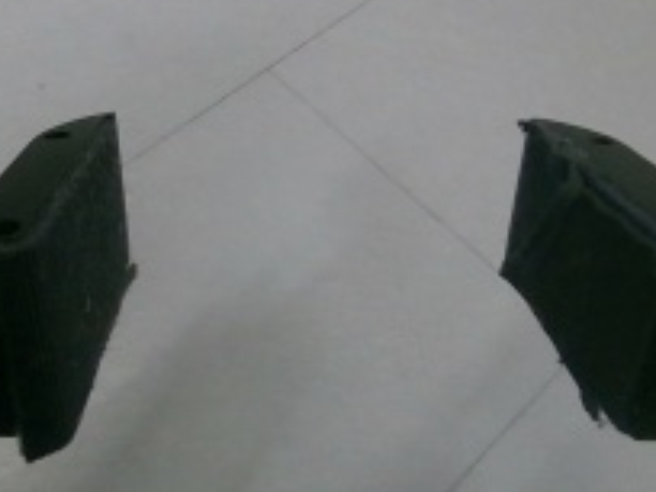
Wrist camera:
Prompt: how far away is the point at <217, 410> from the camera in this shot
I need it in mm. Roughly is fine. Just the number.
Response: 128

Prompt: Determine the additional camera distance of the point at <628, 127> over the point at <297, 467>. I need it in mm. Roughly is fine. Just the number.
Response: 43

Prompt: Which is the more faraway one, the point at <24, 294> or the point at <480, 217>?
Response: point at <480, 217>

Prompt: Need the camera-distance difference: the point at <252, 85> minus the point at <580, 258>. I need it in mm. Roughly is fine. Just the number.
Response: 70

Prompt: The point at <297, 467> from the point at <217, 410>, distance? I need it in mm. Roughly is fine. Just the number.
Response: 18

